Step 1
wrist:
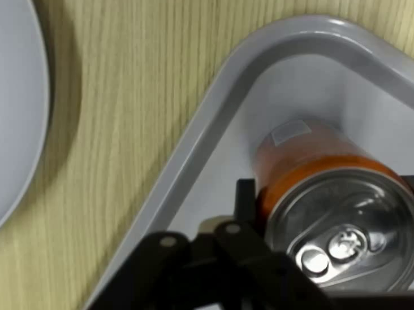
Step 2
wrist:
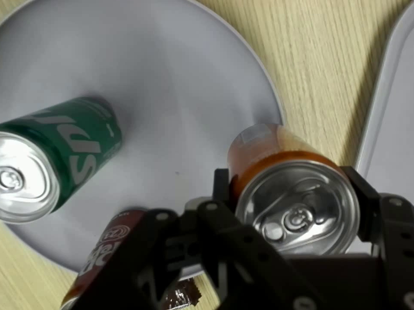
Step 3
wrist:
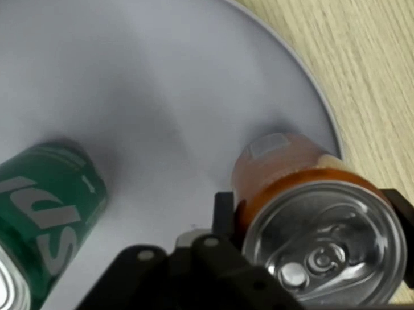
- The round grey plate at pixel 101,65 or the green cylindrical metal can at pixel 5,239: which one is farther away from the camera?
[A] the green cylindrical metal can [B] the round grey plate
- B
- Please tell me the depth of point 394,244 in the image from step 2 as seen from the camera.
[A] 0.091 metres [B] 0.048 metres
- A
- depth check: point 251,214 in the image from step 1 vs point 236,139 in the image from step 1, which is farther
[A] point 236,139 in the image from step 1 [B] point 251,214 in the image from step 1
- A
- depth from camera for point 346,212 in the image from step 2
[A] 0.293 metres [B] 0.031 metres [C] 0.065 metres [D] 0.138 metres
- D
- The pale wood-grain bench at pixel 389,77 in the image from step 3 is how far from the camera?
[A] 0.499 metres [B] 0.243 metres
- B
